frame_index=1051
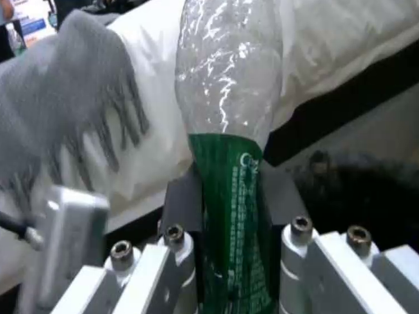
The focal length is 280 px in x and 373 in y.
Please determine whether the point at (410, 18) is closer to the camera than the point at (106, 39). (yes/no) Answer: No
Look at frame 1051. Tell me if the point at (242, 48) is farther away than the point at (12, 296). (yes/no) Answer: No
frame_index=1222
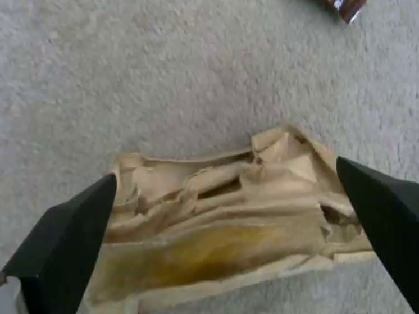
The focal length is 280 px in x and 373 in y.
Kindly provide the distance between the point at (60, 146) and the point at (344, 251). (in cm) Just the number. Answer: 18.0
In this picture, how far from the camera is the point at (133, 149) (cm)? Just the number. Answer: 17.6
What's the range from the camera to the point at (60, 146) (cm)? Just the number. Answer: 16.8
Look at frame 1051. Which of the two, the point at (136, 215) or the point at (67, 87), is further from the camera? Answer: point at (136, 215)
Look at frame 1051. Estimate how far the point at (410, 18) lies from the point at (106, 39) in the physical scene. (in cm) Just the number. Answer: 71.0
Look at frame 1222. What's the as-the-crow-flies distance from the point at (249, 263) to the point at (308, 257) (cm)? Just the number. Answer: 3.7
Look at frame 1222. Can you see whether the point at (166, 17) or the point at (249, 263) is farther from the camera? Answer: point at (166, 17)
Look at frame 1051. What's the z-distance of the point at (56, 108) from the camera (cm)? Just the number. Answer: 47.8
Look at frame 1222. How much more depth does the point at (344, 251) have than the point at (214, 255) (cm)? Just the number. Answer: 2.8
